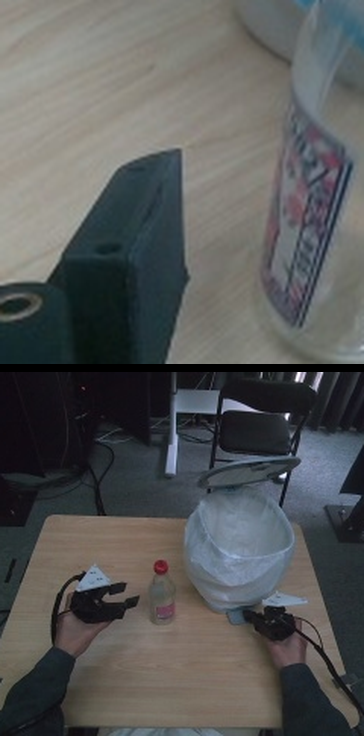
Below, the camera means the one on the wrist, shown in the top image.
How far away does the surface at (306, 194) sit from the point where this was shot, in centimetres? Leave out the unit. 16.0
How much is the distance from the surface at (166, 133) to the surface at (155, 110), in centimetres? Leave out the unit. 1.6
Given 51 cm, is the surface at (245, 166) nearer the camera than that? yes
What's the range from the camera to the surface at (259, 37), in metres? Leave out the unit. 0.332
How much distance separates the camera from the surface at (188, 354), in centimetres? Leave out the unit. 22.1
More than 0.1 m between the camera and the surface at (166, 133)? yes
